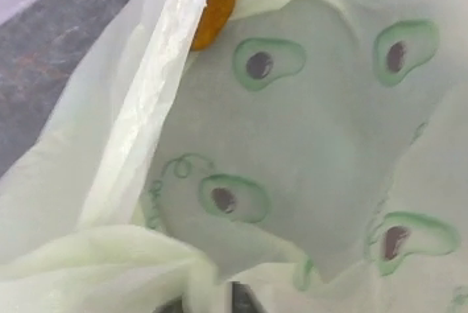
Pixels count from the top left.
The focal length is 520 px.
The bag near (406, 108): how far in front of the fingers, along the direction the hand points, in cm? 22.7 cm
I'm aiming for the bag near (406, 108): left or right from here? right
